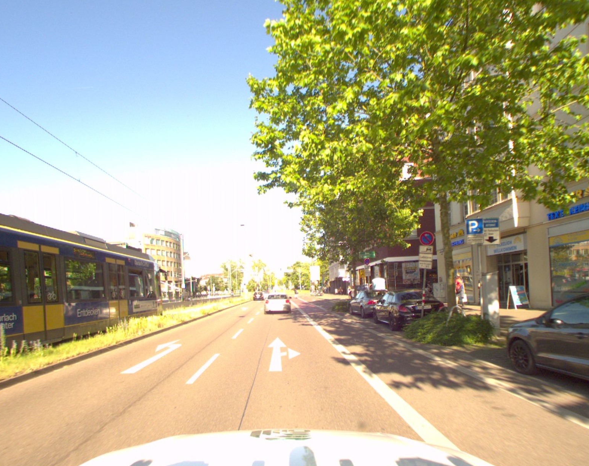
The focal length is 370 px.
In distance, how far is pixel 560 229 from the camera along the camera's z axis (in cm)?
1551

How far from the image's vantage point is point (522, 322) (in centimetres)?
636

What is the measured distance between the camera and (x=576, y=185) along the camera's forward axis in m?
14.8

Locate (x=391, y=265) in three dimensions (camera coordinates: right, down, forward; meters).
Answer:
(10.04, 3.49, 39.12)

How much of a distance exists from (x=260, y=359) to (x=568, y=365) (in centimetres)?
531

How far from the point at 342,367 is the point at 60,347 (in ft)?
21.7

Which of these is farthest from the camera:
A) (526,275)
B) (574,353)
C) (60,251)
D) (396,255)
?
(396,255)

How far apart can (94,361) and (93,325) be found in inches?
146

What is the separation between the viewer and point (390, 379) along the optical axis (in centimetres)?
591

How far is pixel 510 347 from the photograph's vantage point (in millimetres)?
6578

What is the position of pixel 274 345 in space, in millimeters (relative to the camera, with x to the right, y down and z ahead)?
(-583, 3031, 9685)

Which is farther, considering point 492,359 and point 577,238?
point 577,238

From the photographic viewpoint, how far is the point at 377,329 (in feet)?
45.2

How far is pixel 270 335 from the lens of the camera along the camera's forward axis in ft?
39.1

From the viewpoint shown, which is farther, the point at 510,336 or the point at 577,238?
the point at 577,238

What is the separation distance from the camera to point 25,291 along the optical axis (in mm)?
7996

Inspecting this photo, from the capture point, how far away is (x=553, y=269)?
51.8ft

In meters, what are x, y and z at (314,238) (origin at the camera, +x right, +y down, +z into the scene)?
(1.45, 0.53, 28.21)

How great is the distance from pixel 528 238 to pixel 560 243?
6.33ft

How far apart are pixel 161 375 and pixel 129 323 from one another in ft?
24.9

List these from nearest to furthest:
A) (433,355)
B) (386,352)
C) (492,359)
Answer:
(492,359) < (433,355) < (386,352)

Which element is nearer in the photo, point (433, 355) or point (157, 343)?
point (433, 355)

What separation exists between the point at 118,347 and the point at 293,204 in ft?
20.9
